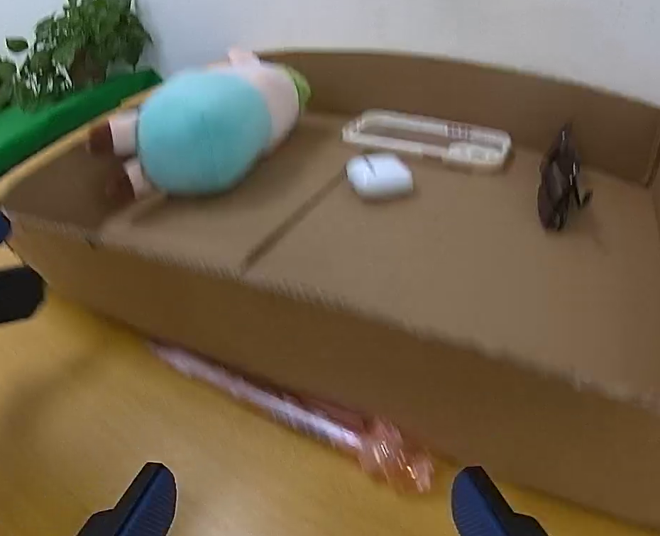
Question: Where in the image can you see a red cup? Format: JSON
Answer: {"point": null}

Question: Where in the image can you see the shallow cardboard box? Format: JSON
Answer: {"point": [452, 356]}

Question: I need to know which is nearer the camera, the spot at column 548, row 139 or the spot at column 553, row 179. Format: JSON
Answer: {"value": "spot at column 553, row 179"}

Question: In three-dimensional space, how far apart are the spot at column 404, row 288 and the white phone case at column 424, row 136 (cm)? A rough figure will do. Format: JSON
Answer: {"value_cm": 22}

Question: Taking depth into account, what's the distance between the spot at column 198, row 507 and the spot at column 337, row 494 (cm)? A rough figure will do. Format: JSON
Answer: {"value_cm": 6}

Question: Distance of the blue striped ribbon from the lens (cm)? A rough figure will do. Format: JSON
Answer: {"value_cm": null}

